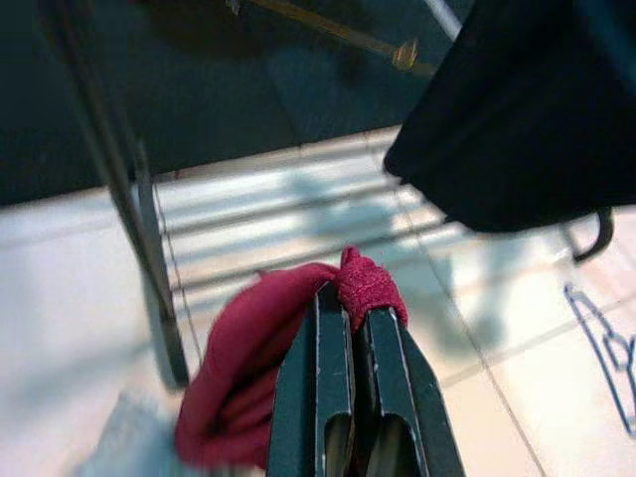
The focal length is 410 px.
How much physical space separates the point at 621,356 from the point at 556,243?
0.305 meters

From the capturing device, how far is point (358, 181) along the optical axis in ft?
3.242

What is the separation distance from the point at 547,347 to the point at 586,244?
33.4cm

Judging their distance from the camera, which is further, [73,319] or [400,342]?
[73,319]

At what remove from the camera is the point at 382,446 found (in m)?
0.067

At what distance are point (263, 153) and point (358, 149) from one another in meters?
0.242

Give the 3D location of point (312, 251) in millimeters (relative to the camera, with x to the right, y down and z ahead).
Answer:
(-15, 31, 882)

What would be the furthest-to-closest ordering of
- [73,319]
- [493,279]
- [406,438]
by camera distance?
[493,279] > [73,319] > [406,438]

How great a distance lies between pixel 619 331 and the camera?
995mm

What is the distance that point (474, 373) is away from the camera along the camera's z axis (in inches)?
34.44

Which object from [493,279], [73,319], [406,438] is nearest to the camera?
[406,438]

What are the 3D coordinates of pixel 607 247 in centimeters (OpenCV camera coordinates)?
(78.7, 2.8, 108.8)

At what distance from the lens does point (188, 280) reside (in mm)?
798

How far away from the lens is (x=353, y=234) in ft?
3.026

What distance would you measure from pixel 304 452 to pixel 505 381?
961 millimetres

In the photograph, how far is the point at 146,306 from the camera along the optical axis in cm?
77.4

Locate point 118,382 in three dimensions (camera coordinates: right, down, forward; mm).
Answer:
(-354, 255, 708)

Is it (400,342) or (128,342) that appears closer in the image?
(400,342)

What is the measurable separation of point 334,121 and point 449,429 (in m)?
1.020

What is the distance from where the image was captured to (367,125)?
1048mm

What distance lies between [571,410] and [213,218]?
89.7 cm

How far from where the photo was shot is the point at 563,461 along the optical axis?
0.832 m

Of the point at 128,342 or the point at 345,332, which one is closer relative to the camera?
the point at 345,332
